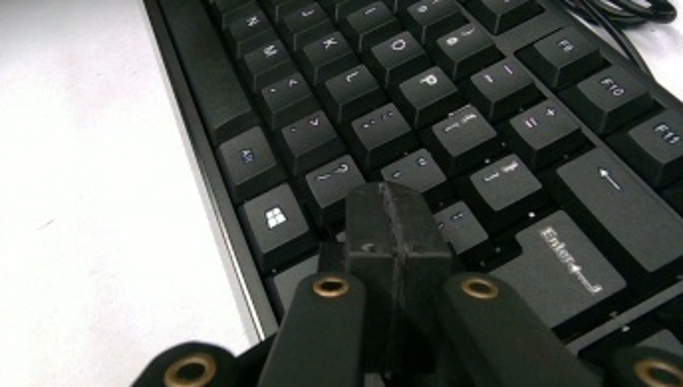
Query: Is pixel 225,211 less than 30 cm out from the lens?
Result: yes
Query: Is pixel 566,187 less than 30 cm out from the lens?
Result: yes
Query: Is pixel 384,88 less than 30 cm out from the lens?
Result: yes
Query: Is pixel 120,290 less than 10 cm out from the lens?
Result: no
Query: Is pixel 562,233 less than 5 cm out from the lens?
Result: no
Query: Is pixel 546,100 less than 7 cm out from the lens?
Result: no
